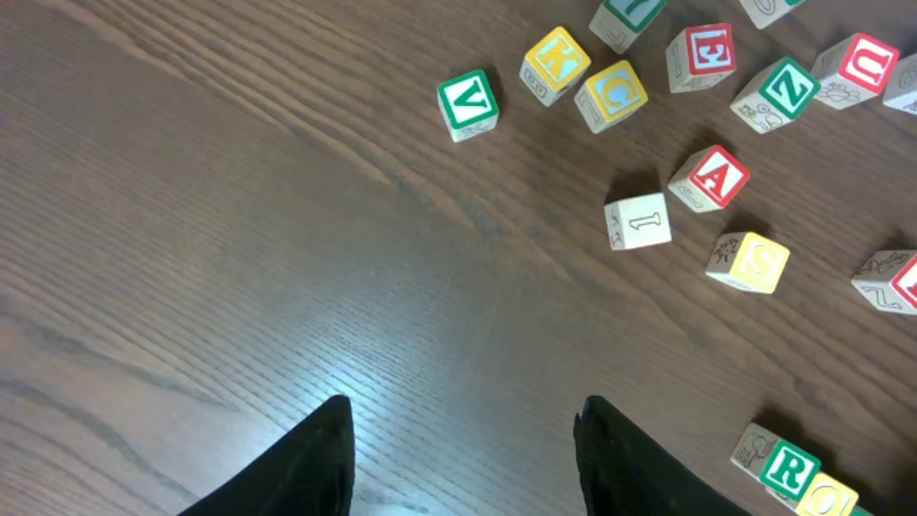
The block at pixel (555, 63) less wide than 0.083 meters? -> yes
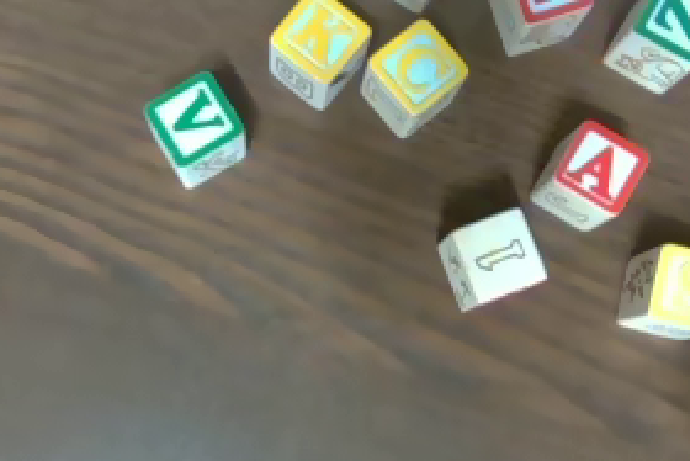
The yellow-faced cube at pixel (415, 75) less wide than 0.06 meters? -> yes
